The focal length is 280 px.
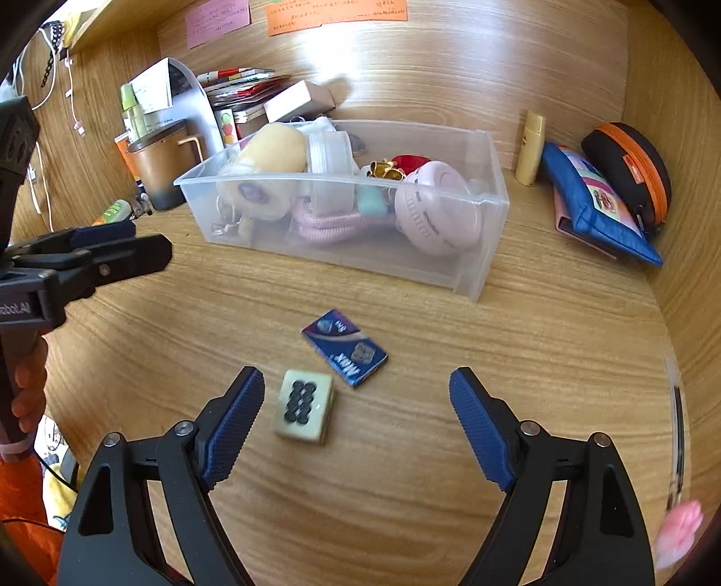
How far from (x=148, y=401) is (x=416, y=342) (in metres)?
0.180

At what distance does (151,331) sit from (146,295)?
53 millimetres

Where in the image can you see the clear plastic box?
(487, 253)

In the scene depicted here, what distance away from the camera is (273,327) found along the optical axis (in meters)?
0.176

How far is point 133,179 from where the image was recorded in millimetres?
357

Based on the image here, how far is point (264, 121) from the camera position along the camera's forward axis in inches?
12.68

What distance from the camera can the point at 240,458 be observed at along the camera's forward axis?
0.390 feet

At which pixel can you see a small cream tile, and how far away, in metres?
(304, 408), 0.122 metres

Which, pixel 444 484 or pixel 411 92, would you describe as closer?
pixel 444 484

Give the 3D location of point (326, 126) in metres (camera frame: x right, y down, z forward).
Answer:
(-0.031, -0.182, 0.252)

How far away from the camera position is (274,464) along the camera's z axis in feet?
0.385

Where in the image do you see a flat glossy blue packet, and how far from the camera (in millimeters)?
(345, 347), 154 millimeters

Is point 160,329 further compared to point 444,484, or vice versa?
point 160,329

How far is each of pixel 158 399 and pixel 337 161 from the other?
0.197m

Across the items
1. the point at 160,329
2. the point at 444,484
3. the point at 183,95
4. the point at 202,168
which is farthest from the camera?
the point at 183,95

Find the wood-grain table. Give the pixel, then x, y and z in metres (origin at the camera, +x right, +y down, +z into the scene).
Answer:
(406, 496), at (0.023, 0.091, 0.104)

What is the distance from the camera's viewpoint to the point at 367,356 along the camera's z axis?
0.488 ft

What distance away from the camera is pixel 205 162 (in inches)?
8.55

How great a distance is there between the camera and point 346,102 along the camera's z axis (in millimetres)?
334

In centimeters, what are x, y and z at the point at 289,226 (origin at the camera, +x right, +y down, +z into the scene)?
(-4.8, -5.3, 19.3)

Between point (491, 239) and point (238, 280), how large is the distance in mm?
183
